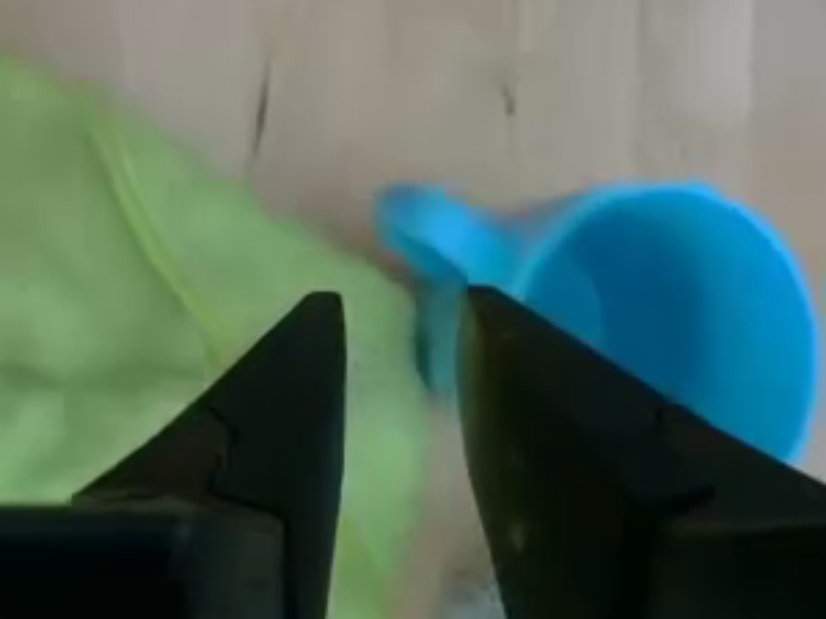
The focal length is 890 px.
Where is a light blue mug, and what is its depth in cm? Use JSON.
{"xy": [653, 317], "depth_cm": 27.2}
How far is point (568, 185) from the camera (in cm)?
31.5
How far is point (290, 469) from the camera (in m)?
0.06
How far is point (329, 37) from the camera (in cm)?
30.0
